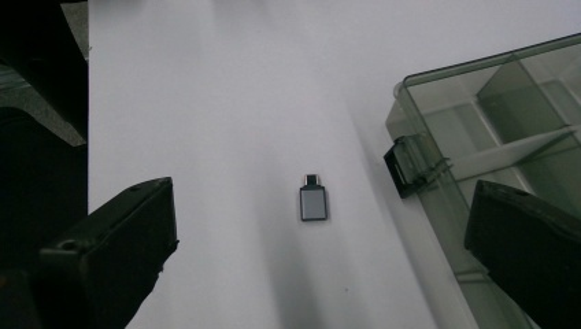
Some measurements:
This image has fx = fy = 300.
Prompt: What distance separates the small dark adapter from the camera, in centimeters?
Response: 16.5 centimetres.

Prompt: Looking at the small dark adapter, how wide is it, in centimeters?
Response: 1.4 centimetres.

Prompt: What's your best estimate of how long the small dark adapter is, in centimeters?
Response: 2.6 centimetres.

